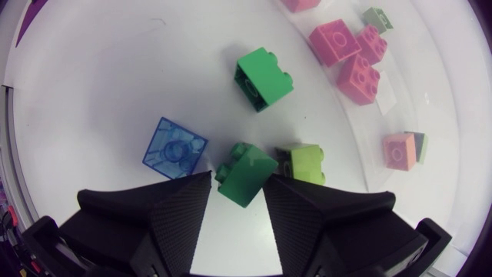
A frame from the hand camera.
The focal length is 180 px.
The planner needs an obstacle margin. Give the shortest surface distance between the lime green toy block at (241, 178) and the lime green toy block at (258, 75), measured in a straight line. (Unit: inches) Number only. 0.9
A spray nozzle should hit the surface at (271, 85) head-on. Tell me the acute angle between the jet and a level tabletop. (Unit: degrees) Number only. 90
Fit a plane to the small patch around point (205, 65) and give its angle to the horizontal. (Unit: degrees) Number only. 0
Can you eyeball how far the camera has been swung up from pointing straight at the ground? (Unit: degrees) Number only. 7
